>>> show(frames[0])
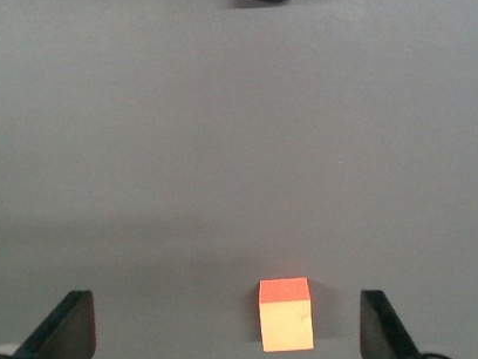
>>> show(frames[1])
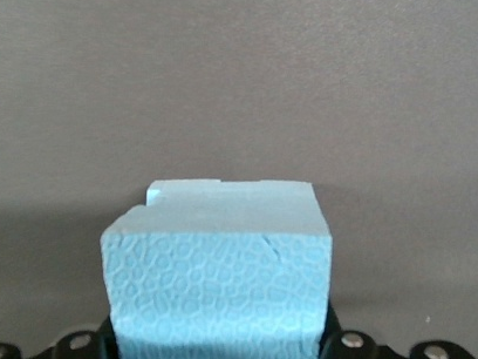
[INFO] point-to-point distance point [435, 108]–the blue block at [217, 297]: 124 millimetres
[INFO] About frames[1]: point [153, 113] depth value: 180 millimetres
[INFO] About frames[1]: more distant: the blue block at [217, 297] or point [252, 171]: point [252, 171]
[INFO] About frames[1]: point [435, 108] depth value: 187 millimetres
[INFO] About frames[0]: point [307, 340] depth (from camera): 553 millimetres
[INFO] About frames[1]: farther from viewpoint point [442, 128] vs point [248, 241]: point [442, 128]
